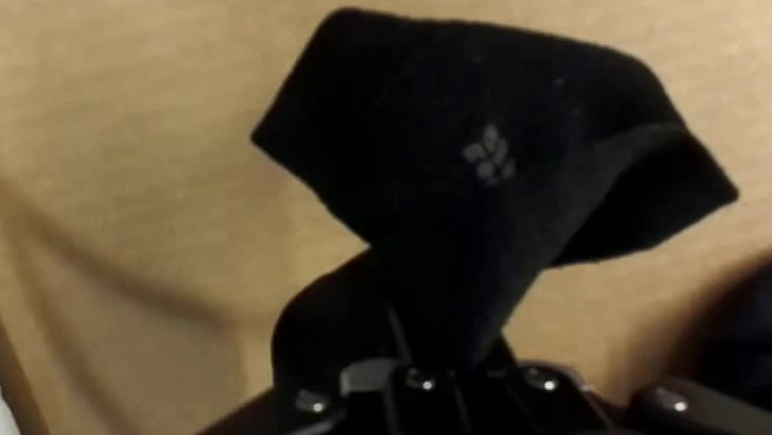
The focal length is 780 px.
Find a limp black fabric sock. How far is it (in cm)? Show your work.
Location: (488, 142)
Edge pixels: (355, 231), (613, 50)
Apparent span = √((613 − 355)² + (231 − 50)²) = 315 px
True span ≈ 5.4 cm
Depth = focal length × true span ÷ apparent span = 780 × 5.4 ÷ 315 = 13.4 cm
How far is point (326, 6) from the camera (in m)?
0.200
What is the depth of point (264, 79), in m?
0.204
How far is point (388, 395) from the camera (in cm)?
12.5
